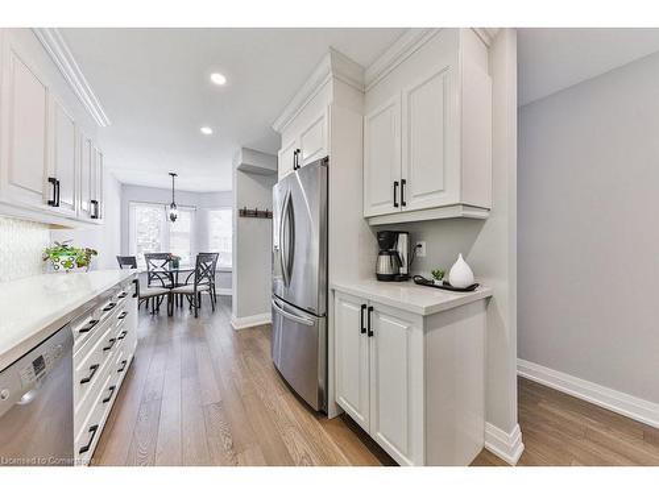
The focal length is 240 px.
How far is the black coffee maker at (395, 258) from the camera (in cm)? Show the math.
Endpoints: (393, 230), (393, 281)
Physical size ≈ 36.8 cm
Apparent size = 281 - 230 = 51 px
Distance from the camera = focal length · physical size / apparent size = 240 · 36.8 / 51 = 173.2 cm
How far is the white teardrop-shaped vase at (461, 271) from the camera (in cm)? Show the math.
Endpoints: (461, 253), (461, 289)
Physical size ≈ 19.7 cm
Apparent size = 289 - 253 = 36 px
Distance from the camera = focal length · physical size / apparent size = 240 · 19.7 / 36 = 131.3 cm
